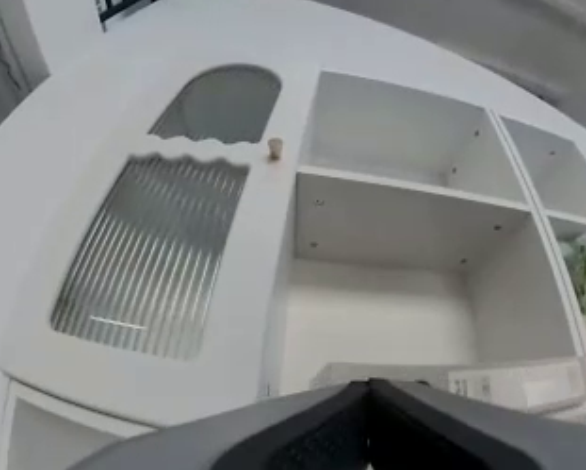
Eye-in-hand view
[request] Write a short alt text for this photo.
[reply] White cabinet with open shelves, seen from a gripper
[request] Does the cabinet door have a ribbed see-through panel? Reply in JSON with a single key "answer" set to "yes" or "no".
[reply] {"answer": "yes"}
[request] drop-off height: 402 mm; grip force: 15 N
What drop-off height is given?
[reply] The drop-off height is 402 mm.
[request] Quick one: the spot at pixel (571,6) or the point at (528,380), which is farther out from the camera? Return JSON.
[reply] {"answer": "spot at pixel (571,6)"}
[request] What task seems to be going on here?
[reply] Possibly handling a box at a cabinet shelf
